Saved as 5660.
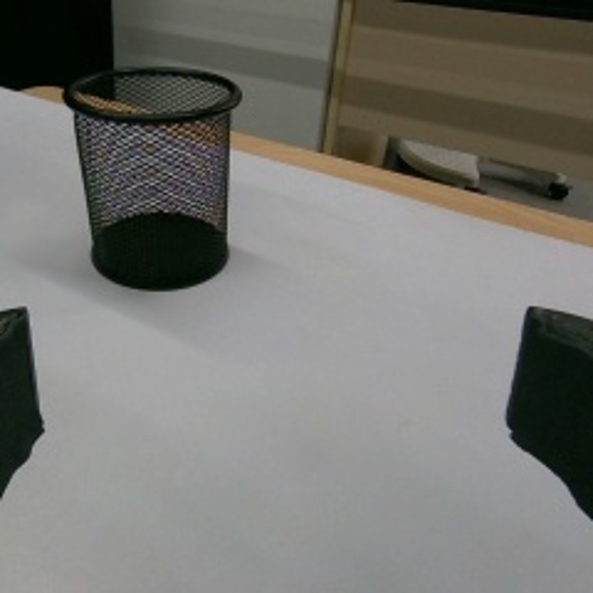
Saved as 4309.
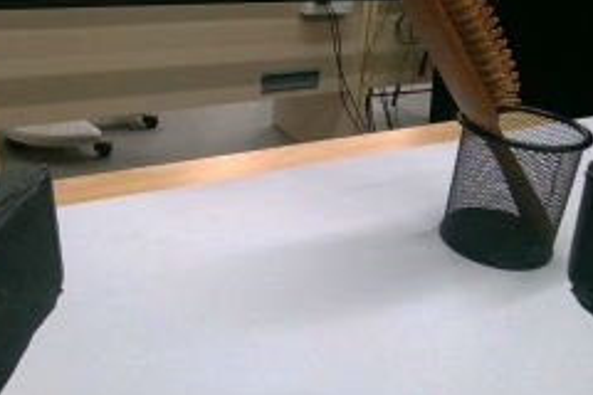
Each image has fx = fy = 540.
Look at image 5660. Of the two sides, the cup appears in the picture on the left.
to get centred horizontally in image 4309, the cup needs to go left.
